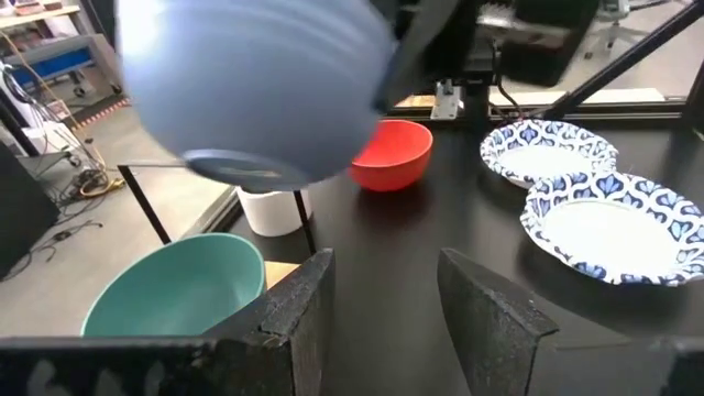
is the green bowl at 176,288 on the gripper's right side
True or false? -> false
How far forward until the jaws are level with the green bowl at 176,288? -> 20.1 cm
